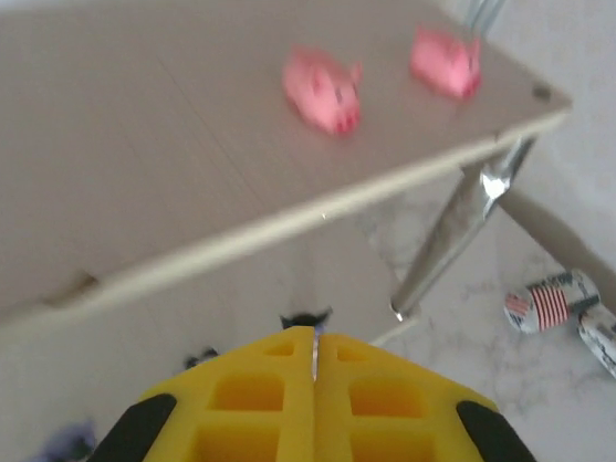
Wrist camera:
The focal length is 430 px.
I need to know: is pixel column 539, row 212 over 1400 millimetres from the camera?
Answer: no
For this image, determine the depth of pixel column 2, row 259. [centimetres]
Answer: It's roughly 14.6 centimetres from the lens.
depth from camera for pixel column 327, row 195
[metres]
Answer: Somewhere near 0.192 metres.
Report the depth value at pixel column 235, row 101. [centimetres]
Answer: I'd estimate 22.2 centimetres.
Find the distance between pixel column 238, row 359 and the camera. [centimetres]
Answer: 7.7 centimetres from the camera.
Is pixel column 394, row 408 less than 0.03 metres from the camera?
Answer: no
